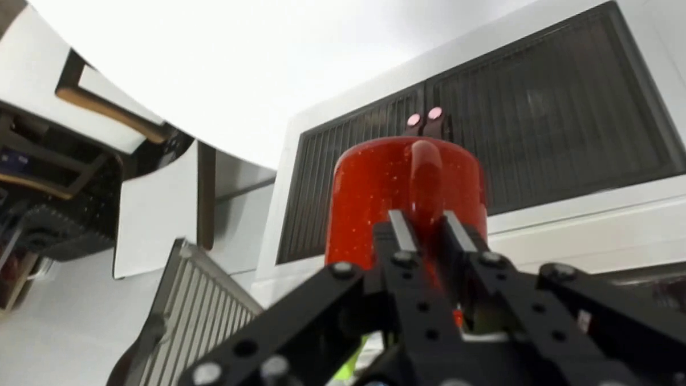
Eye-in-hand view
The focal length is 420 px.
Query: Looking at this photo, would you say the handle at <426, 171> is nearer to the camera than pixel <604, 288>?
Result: no
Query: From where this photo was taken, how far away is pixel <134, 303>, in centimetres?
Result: 124.4
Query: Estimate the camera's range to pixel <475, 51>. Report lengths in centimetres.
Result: 47.1
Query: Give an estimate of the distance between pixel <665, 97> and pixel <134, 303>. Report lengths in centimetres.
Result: 133.0
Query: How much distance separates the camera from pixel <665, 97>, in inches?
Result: 12.5
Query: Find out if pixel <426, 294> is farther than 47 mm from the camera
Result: yes
